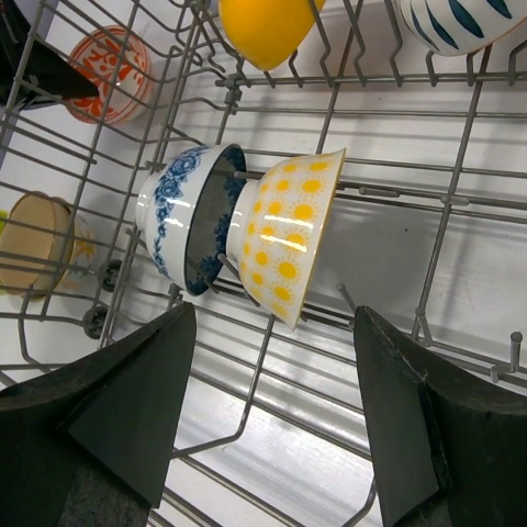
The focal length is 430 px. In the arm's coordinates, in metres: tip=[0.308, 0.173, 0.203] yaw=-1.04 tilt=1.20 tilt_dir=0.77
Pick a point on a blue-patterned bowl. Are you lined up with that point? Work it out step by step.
Blue-patterned bowl: at (187, 200)
Going straight down, the gripper lands at: (417, 346)
Gap right in the picture ~ -0.108 m
Gap up in the picture ~ 0.087 m
Picture right, in the arm's axes = (cos(yaw), sin(yaw)) = (cos(-1.04), sin(-1.04)) = (0.506, -0.862)
Picture up, in the arm's axes = (-sin(yaw), cos(yaw)) = (0.862, 0.506)
Move = gap right * picture right + gap up * picture up = -0.108 * (0.506, -0.862) + 0.087 * (0.862, 0.506) = (0.020, 0.137) m
Target = tip + move = (0.308, 0.173) + (0.020, 0.137) = (0.328, 0.310) m
Distance to move = sqrt(0.020**2 + 0.137**2) = 0.138 m
Lined up (within 0.02 m)? 0.138 >= 0.02, so no
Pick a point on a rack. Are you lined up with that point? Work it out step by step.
Rack: at (478, 230)
Going straight down, the gripper lands at: (417, 346)
Gap right in the picture ~ 0.047 m
Gap up in the picture ~ 0.079 m
Picture right, in the arm's axes = (cos(yaw), sin(yaw)) = (cos(-1.04), sin(-1.04)) = (0.506, -0.862)
Picture up, in the arm's axes = (-sin(yaw), cos(yaw)) = (0.862, 0.506)
Move = gap right * picture right + gap up * picture up = 0.047 * (0.506, -0.862) + 0.079 * (0.862, 0.506) = (0.092, -0.001) m
Target = tip + move = (0.308, 0.173) + (0.092, -0.001) = (0.400, 0.172) m
Distance to move = sqrt(0.092**2 + (-0.001)**2) = 0.092 m
Lined up (within 0.02 m)? 0.092 >= 0.02, so no
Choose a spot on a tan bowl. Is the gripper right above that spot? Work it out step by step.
Tan bowl: at (35, 209)
Going straight down, the gripper lands at: (417, 346)
Gap right in the picture ~ -0.383 m
Gap up in the picture ~ 0.152 m
Picture right, in the arm's axes = (cos(yaw), sin(yaw)) = (cos(-1.04), sin(-1.04)) = (0.506, -0.862)
Picture up, in the arm's axes = (-sin(yaw), cos(yaw)) = (0.862, 0.506)
Move = gap right * picture right + gap up * picture up = -0.383 * (0.506, -0.862) + 0.152 * (0.862, 0.506) = (-0.063, 0.407) m
Target = tip + move = (0.308, 0.173) + (-0.063, 0.407) = (0.245, 0.580) m
Distance to move = sqrt((-0.063)**2 + 0.407**2) = 0.412 m
Lined up (within 0.02 m)? 0.412 >= 0.02, so no
